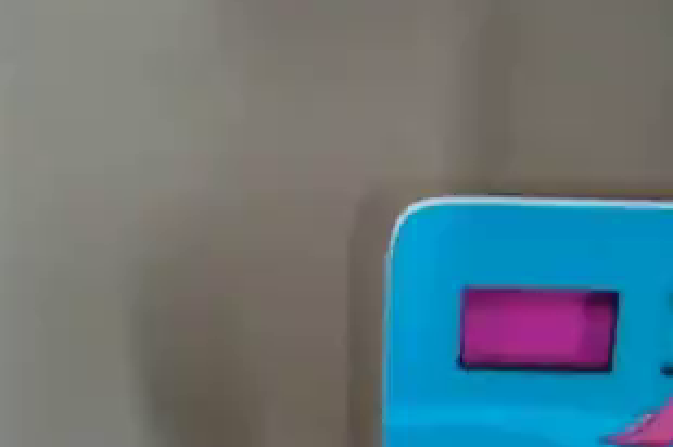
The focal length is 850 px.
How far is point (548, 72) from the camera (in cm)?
12.9
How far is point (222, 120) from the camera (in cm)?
13.3
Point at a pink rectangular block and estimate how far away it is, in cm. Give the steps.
Pixel: (509, 326)
Endpoints: (461, 327), (613, 330)
Apparent size = sqrt((613 - 461)^2 + (330 - 327)^2) = 152 px
Real size ≈ 2.4 cm
Depth = focal length * real size / apparent size = 850 * 2.4 / 152 = 13.4 cm
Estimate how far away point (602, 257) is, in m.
0.128
